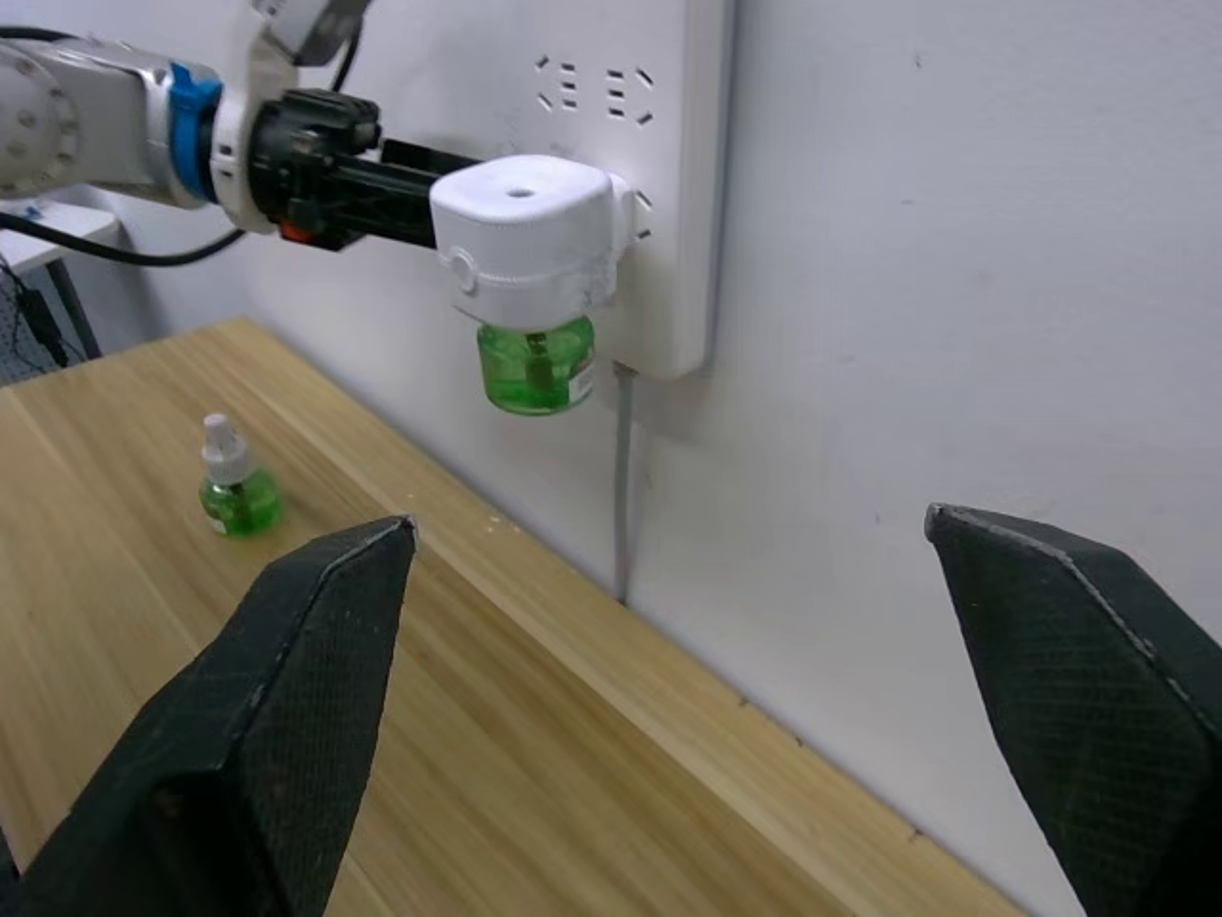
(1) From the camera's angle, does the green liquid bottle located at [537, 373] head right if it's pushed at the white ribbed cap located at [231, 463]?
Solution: no
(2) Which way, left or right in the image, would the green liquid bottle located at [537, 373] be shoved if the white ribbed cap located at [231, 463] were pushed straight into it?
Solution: right
